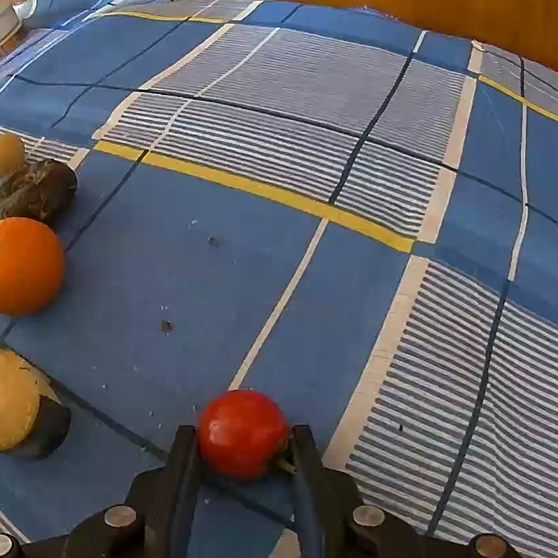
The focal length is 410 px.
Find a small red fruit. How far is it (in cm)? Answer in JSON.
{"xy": [243, 433], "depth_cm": 10.6}
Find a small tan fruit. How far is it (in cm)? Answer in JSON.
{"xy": [2, 154], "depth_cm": 18.1}
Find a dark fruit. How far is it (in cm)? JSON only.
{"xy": [32, 189], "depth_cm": 15.3}
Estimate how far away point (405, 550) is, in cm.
6.6
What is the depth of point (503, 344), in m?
0.125
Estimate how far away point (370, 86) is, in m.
0.190
